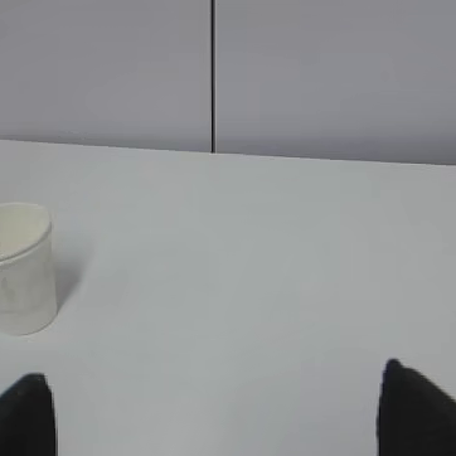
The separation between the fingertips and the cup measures 42.5 centimetres.
